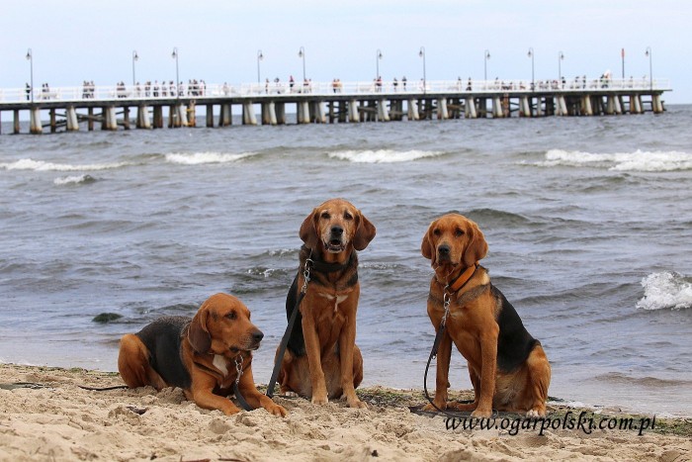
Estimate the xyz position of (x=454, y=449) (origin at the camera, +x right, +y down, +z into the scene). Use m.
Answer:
(0.49, 0.98, 4.64)

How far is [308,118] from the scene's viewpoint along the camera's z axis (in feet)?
215

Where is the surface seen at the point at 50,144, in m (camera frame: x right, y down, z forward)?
(-13.86, -4.04, 48.41)

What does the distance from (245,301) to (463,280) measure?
581 cm

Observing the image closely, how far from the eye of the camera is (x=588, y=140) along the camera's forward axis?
1379 inches

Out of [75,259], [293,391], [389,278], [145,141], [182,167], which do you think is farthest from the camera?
[145,141]

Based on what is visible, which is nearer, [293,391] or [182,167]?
[293,391]

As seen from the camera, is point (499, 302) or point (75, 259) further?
point (75, 259)

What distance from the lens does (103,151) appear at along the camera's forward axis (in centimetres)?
4122

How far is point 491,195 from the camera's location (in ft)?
67.7

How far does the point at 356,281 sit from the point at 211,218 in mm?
12704

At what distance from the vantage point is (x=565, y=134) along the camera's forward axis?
4000cm

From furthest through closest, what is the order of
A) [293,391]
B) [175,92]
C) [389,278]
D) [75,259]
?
[175,92] → [75,259] → [389,278] → [293,391]

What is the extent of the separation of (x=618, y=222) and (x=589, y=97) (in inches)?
2375

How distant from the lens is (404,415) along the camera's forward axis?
237 inches

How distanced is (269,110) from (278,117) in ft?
3.35

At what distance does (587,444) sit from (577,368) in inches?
112

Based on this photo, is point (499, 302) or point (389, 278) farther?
point (389, 278)

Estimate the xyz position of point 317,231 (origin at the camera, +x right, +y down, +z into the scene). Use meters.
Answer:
(-0.17, 0.00, 6.26)

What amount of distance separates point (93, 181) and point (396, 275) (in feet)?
57.4

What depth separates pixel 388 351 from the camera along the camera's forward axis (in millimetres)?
8836

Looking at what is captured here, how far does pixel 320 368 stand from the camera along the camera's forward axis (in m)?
6.30

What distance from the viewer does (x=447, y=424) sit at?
577cm
